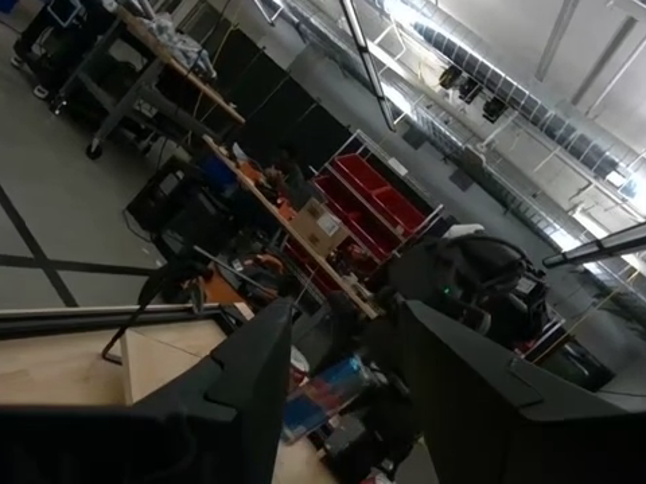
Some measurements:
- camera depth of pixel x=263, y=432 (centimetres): 7.1
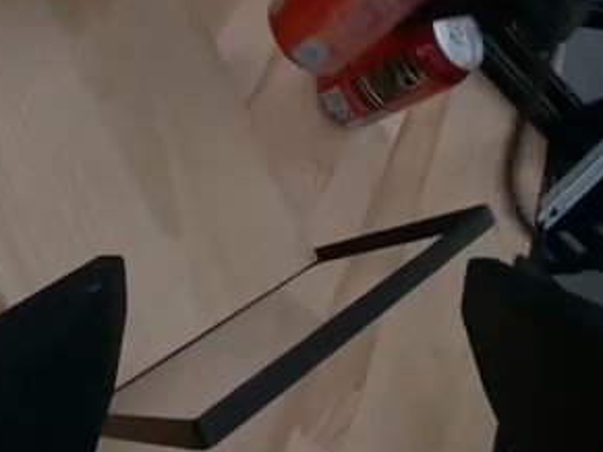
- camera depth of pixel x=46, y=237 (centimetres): 33.9
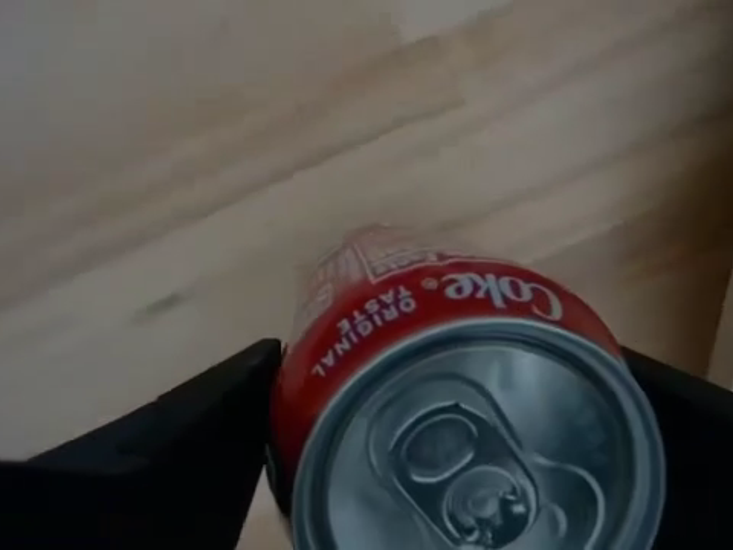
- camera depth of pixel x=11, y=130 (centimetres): 16.7
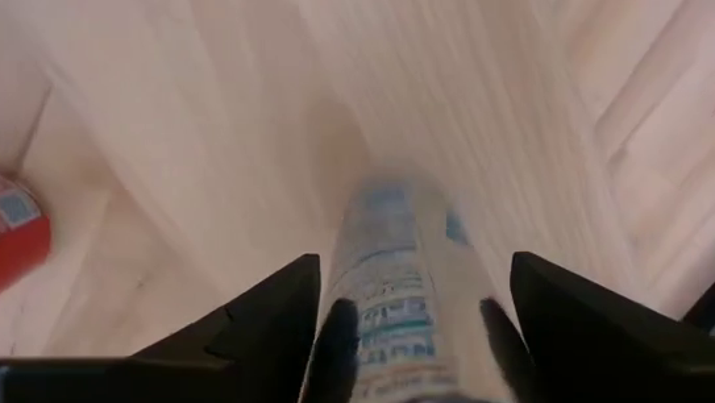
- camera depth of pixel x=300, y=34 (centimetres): 17.6
